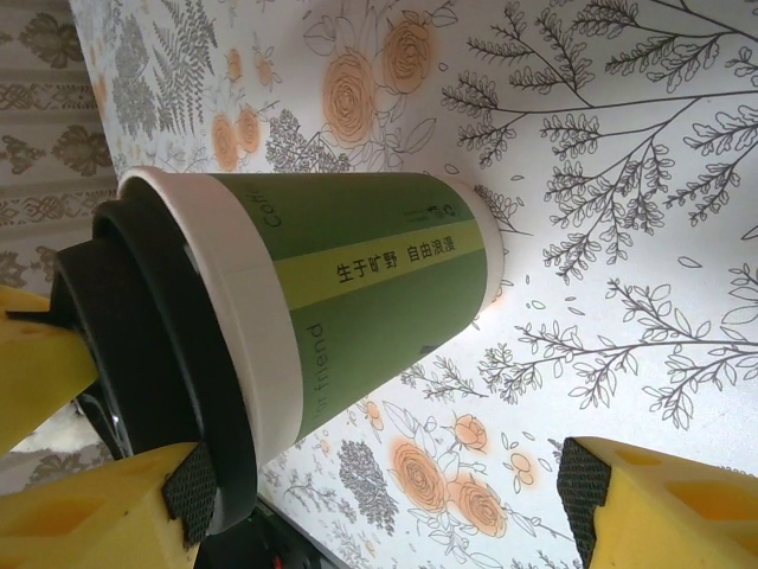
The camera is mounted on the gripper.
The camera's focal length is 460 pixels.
**Question:** Along the gripper frame's vertical axis, how far is the black lid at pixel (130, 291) from where the gripper points?
1: up 3.0 centimetres 2: down 3.0 centimetres
**Answer:** 1

**Question:** Left or right: where is the black lid relative to the jaws?
1: right 2: left
**Answer:** 2

**Question:** how far till the fingertips are even with the black lid
1: 1.7 centimetres 2: 3.6 centimetres
**Answer:** 1

